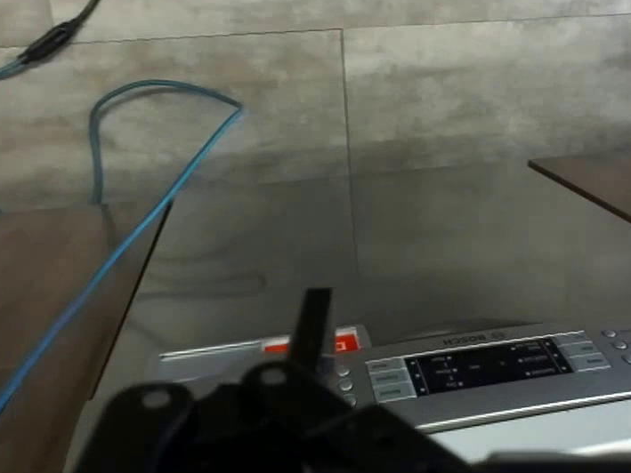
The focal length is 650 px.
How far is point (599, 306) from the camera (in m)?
0.615
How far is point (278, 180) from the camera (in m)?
1.183
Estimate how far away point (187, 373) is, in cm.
52.2
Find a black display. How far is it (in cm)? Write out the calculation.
Pixel: (451, 371)
Opposite edges: (410, 377), (560, 353)
Size in pixels = sqrt((560 - 410)**2 + (377 - 353)**2) = 152 px
Actual size ~ 12.0 cm
Depth = focal length * actual size / size in pixels = 650 * 12.0 / 152 = 51.3 cm
